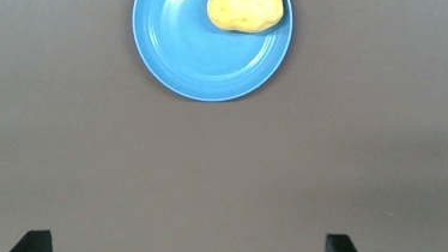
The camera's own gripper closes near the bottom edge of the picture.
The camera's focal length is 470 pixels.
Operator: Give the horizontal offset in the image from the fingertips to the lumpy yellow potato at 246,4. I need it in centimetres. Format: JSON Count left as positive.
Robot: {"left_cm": -4.1}
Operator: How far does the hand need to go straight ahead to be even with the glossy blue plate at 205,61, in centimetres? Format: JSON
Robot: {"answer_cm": 43.6}
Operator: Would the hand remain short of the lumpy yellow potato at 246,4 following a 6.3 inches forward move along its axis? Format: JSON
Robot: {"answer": true}
